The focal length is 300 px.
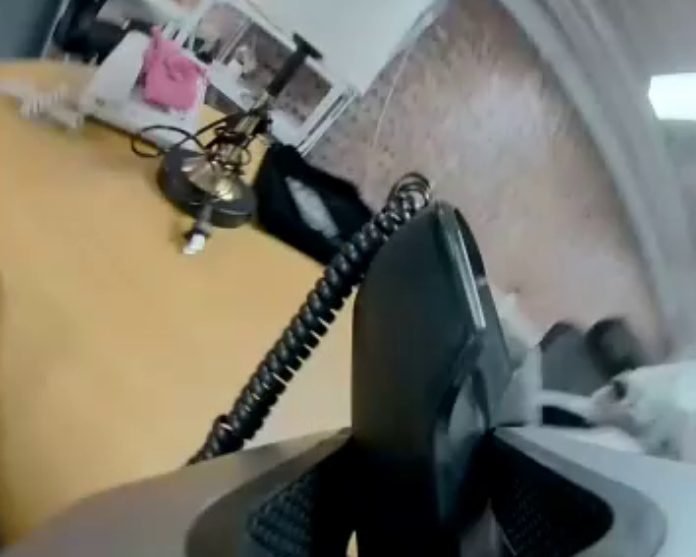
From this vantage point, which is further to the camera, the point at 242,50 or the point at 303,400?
the point at 242,50

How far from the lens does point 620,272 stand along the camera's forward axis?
2.498 meters

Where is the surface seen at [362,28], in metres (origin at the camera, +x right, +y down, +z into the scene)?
(0.002, -0.237, 0.237)

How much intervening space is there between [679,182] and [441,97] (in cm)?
242.2

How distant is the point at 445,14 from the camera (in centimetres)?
170.7

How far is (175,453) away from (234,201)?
28.8 centimetres

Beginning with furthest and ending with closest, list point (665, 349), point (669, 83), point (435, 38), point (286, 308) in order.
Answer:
point (665, 349)
point (435, 38)
point (669, 83)
point (286, 308)

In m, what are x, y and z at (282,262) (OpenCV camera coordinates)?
(-0.086, -0.020, 0.392)

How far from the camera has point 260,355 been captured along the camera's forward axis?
25.9 centimetres

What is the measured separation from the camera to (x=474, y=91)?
1948mm

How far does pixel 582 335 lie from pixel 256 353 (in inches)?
39.22

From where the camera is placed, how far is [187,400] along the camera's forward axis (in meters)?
0.186

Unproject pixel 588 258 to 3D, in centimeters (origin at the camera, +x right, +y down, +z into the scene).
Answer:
(250.7, -23.3, 246.2)

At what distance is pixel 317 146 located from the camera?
2261mm

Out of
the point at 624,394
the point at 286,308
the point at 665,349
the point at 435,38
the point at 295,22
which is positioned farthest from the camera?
the point at 665,349

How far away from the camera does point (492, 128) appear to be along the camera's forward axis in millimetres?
2062

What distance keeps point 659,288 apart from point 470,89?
131.11 inches

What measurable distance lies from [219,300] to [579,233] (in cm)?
320.0

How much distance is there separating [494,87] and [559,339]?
2.099m

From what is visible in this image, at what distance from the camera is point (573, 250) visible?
244.4 cm

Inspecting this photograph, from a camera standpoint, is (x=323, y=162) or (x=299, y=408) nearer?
(x=299, y=408)

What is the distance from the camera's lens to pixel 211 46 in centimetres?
191.8

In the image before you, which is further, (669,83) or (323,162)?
(323,162)
